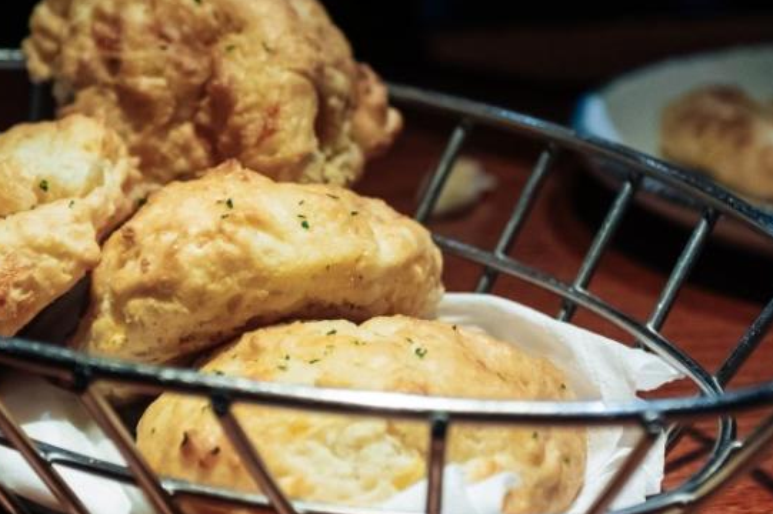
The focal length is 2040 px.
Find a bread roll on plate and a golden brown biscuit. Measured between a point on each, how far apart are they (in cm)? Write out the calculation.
Bread roll on plate: at (763, 143), depth ≈ 66.3 cm
Golden brown biscuit: at (365, 441), depth ≈ 37.3 cm
Offset in the image plane ≈ 16.2 cm
Depth offset = 66.3 − 37.3 = 29.0 cm
Straight-line distance = √(offset in the image plane² + depth offset²) = √(16.2² + 29.0²) = 33.2 cm
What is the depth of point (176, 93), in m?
0.464
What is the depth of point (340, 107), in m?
0.479
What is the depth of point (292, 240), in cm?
40.2
